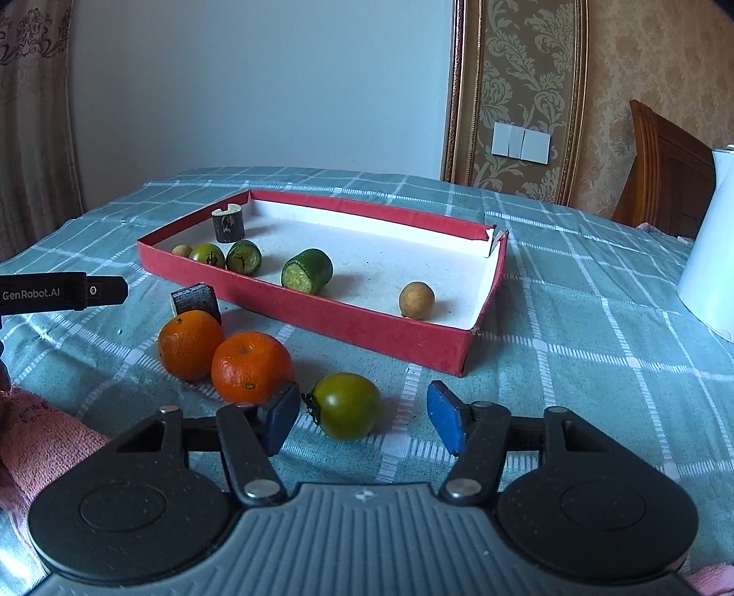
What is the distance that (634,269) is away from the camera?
36.8cm

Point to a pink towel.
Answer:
(41, 436)

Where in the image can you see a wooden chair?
[661,174]

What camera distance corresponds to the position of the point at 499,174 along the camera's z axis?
0.826 m

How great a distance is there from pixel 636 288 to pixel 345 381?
0.386 meters

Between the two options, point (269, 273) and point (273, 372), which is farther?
point (269, 273)

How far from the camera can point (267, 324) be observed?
0.239 meters

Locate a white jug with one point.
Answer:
(711,248)

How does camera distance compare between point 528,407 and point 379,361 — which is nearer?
point 528,407

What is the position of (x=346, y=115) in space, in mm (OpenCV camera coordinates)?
(-45, -509, 817)

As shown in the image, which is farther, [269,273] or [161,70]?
[161,70]

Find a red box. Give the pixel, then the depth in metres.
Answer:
(349, 321), 0.211 metres

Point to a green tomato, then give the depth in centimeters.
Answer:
[208,255], 25.9 centimeters

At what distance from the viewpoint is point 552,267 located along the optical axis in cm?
34.8

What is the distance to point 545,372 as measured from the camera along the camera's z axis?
8.16 inches

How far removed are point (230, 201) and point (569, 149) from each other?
896mm

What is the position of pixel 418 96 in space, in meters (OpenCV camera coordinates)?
(0.144, -0.550, 0.773)

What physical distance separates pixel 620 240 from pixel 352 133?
701mm

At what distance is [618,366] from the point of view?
8.28 inches

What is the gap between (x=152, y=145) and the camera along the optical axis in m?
0.850

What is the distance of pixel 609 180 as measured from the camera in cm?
85.5
